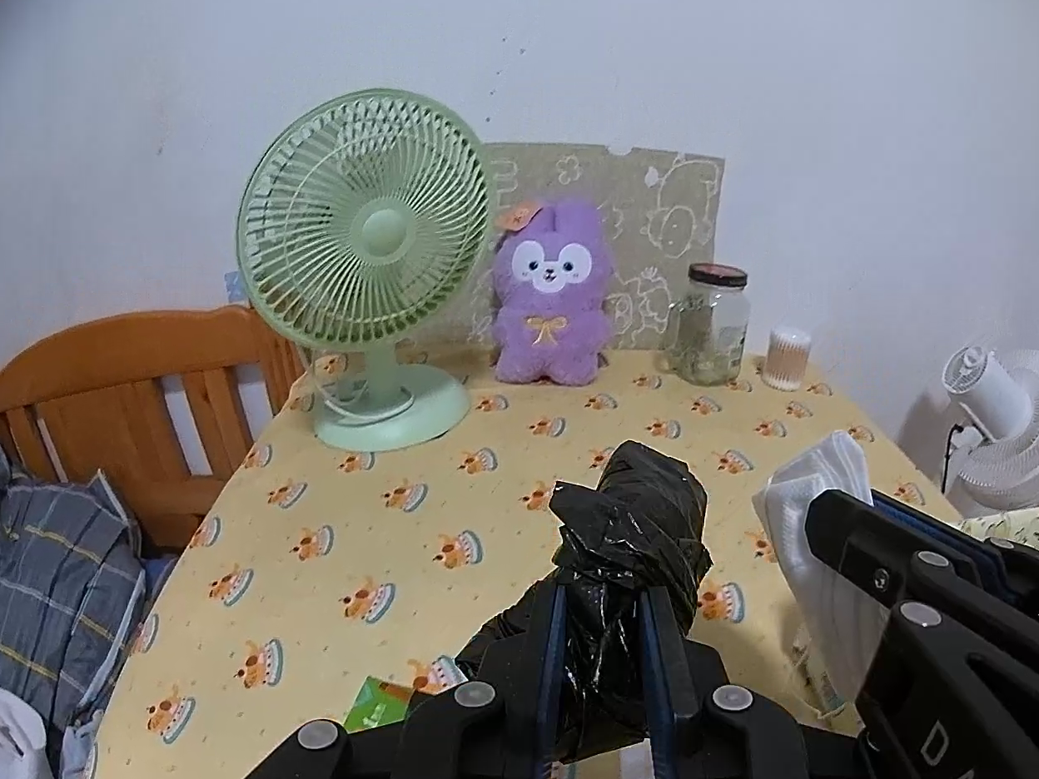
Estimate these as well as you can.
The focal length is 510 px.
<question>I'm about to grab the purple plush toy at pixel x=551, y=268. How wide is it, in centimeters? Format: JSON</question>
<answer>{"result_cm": 12.7}</answer>
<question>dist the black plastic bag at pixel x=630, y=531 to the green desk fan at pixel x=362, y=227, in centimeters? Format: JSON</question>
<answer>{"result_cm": 31.7}</answer>
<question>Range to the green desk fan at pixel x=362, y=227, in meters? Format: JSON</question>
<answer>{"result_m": 0.311}</answer>
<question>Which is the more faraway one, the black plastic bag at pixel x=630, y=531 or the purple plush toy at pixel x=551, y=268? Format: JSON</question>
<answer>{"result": "purple plush toy"}</answer>
